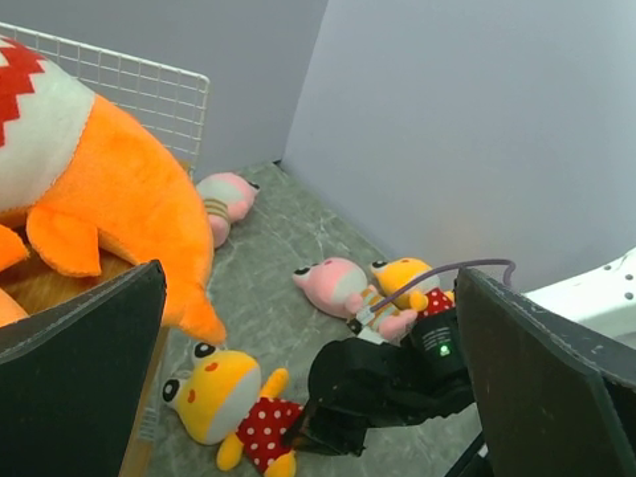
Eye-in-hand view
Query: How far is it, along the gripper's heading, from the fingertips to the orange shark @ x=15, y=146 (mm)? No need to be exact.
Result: 87 mm
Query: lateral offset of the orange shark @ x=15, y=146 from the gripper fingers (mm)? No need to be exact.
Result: left 136 mm
